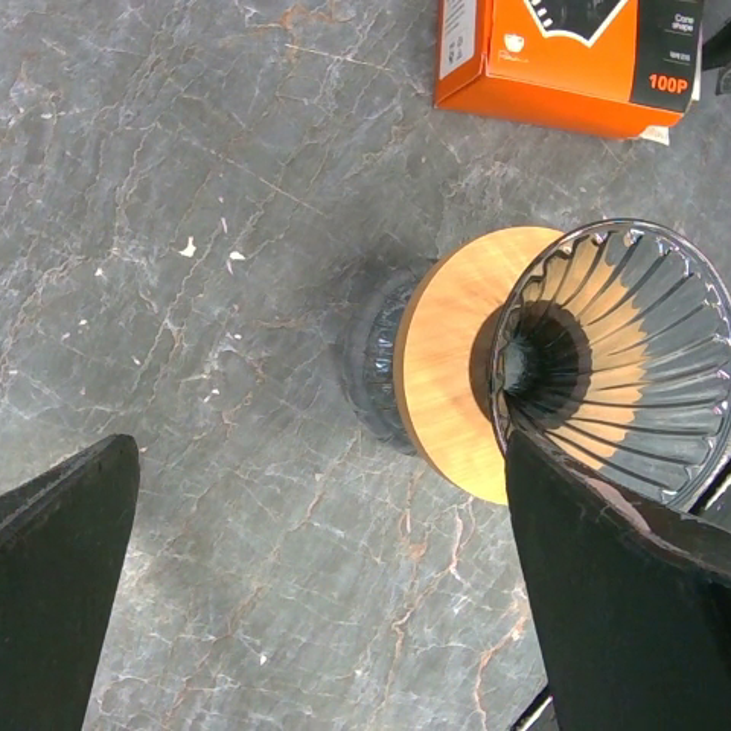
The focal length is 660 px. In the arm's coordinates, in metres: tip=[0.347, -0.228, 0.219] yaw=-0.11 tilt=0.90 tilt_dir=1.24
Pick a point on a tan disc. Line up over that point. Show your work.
Tan disc: at (462, 293)
Spot straight below the gripper: (216, 398)
Offset right in the image ≈ 0.089 m
Offset up in the image ≈ 0.047 m
Image right, in the arm's axes = (cos(yaw), sin(yaw)) = (cos(-0.11), sin(-0.11)) = (0.994, -0.110)
Image up, in the arm's axes = (-sin(yaw), cos(yaw)) = (0.110, 0.994)
Move = offset right × image right + offset up × image up = 0.089 × (0.994, -0.110) + 0.047 × (0.110, 0.994) = (0.094, 0.037) m
Goal = tip + move = (0.347, -0.228) + (0.094, 0.037) = (0.441, -0.191) m
Length of the move = √(0.094² + 0.037²) = 0.101 m
Lined up before moving (within 0.02 m)? 0.101 ≥ 0.02, so no
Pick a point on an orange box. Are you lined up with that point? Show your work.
Orange box: at (570, 64)
Spot straight below the gripper: (216, 398)
Offset right in the image ≈ 0.175 m
Offset up in the image ≈ 0.171 m
Image right, in the arm's axes = (cos(yaw), sin(yaw)) = (cos(-0.11), sin(-0.11)) = (0.994, -0.110)
Image up, in the arm's axes = (-sin(yaw), cos(yaw)) = (0.110, 0.994)
Move = offset right × image right + offset up × image up = 0.175 × (0.994, -0.110) + 0.171 × (0.110, 0.994) = (0.193, 0.151) m
Goal = tip + move = (0.347, -0.228) + (0.193, 0.151) = (0.540, -0.077) m
Length of the move = √(0.193² + 0.151²) = 0.245 m
Lined up (within 0.02 m)? 0.245 ≥ 0.02, so no
